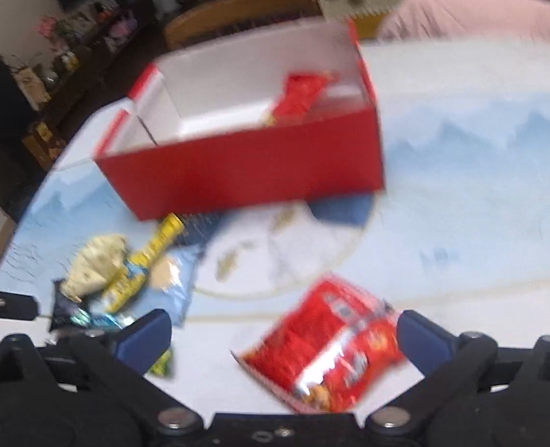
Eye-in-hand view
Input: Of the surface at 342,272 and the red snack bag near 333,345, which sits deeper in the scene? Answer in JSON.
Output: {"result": "surface at 342,272"}
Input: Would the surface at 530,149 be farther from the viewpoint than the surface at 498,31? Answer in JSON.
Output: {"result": false}
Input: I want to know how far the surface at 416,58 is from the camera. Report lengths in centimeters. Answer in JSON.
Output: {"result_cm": 49.7}
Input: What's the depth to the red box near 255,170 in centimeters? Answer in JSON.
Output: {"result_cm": 33.1}
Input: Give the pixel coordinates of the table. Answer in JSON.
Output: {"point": [537, 311]}
